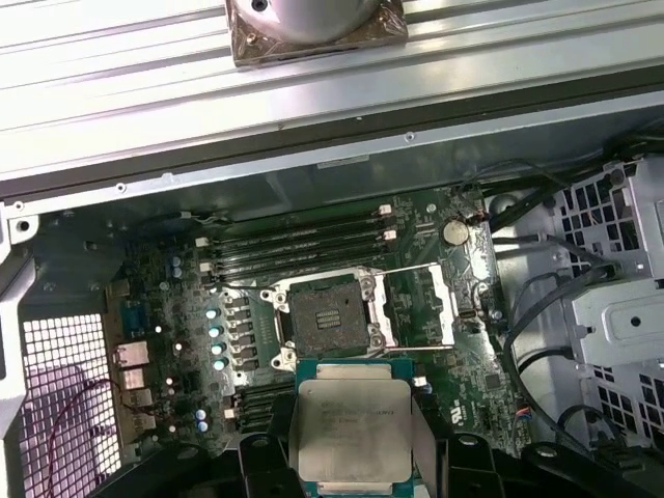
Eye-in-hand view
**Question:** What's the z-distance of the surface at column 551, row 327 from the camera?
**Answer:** It's about 34.3cm away.

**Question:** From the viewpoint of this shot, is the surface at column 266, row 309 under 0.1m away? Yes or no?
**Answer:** no

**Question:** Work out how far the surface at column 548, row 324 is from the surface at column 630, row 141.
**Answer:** Just about 15.3cm.

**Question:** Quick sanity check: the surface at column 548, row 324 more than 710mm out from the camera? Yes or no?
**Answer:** no

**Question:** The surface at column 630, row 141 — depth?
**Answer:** Roughly 26.9cm.

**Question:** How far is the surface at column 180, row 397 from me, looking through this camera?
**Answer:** I'd say 32.9cm.

